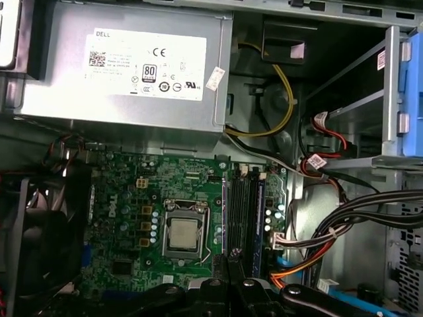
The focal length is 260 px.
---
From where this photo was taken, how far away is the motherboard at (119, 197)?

304 mm

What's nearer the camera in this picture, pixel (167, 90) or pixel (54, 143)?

pixel (167, 90)

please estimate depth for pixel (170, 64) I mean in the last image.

171 mm

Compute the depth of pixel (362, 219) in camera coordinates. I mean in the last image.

250 mm

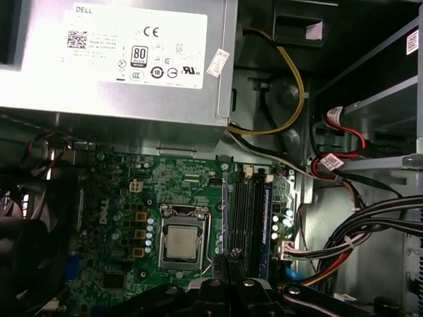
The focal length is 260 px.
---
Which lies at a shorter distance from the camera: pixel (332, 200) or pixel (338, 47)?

pixel (338, 47)

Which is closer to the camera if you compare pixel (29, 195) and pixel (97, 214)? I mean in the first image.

pixel (29, 195)

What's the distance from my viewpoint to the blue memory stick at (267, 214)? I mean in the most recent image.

269 mm

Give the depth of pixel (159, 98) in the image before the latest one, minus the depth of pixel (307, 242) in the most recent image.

-127 mm

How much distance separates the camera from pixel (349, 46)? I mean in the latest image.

208 mm

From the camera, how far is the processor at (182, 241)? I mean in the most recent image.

270 mm

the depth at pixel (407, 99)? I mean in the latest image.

183 mm

